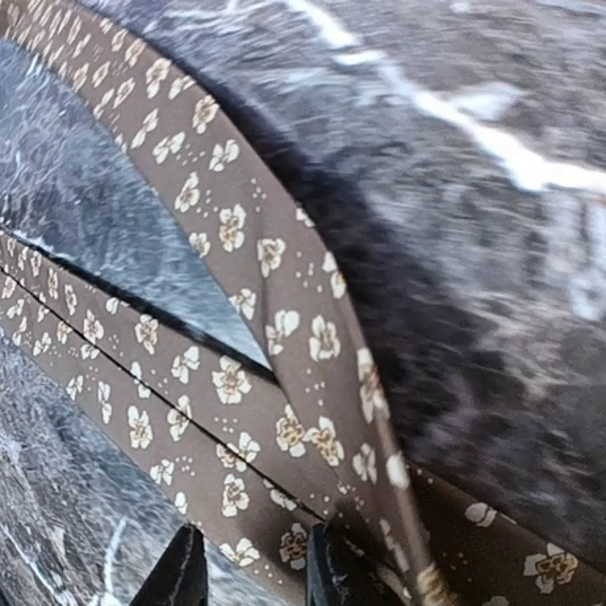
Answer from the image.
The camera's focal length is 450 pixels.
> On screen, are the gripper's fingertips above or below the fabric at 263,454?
below
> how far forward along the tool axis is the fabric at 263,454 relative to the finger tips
approx. 0.018 m
